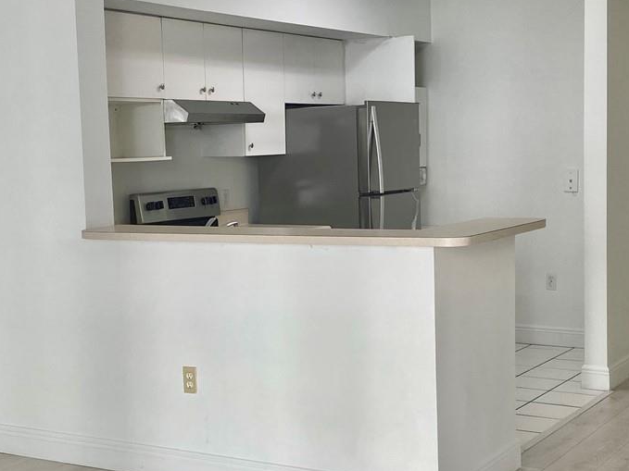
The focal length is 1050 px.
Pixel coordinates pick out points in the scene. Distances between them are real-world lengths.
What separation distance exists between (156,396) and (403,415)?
1110 mm

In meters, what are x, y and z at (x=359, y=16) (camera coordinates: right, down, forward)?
(0.26, -1.28, 6.13)

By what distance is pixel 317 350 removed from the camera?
3.90m

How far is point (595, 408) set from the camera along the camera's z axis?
17.1ft

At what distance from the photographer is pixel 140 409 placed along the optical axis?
14.2 ft

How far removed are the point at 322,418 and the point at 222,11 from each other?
2.11 metres

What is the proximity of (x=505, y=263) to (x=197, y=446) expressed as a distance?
1.43 metres

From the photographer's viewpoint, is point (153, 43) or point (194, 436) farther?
point (153, 43)

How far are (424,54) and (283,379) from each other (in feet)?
12.0

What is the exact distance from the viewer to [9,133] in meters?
4.50

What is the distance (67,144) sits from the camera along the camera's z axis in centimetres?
432

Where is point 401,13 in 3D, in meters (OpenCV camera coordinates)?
(0.54, -1.39, 6.61)

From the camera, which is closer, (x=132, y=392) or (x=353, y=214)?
(x=132, y=392)

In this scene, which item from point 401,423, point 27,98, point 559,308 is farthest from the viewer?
point 559,308

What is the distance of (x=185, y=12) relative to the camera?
4932mm

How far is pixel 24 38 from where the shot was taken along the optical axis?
440 centimetres

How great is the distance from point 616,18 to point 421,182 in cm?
190

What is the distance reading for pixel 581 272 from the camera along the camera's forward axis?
6712 mm

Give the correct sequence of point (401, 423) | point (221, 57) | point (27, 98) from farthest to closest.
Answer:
point (221, 57) > point (27, 98) > point (401, 423)

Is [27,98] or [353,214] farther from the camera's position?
[353,214]

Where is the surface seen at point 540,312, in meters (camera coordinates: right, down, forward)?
(1.47, 0.50, 6.90)

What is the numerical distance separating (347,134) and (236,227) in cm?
182

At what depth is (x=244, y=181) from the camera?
6.14 meters
